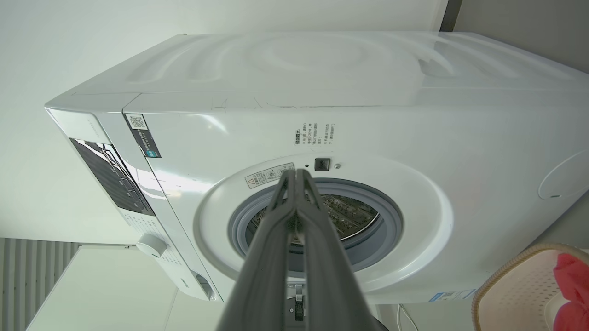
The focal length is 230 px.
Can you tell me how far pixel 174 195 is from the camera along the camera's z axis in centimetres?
35.6

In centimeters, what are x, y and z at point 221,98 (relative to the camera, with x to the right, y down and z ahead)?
(-8.8, -7.9, 28.2)

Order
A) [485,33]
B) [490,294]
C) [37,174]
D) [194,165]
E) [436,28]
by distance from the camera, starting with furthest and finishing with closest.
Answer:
[37,174] > [436,28] > [485,33] > [490,294] > [194,165]

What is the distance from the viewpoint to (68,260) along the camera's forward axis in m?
1.414

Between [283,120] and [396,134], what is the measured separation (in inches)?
5.59

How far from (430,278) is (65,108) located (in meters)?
0.753

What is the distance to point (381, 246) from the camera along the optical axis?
0.486 meters

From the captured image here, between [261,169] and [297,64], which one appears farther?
[297,64]

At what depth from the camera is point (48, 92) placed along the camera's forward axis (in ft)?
2.719

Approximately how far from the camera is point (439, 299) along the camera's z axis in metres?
0.630

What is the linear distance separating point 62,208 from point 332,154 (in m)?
1.669

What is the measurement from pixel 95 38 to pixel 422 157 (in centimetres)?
100.8

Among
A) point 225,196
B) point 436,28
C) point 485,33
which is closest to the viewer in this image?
point 225,196

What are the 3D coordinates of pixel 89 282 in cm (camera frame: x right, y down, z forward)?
(-116.1, 68.6, 124.3)

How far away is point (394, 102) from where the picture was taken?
266mm

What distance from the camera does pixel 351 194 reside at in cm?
37.5

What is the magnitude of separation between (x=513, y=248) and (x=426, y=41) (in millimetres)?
517

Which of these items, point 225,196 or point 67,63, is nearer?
point 225,196

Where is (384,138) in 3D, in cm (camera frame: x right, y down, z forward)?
(11.5, -3.0, 28.5)

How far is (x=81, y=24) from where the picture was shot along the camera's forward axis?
0.695 m

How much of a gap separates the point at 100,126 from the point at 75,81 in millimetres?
795

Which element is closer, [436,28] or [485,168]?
[485,168]

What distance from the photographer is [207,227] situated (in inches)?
17.07
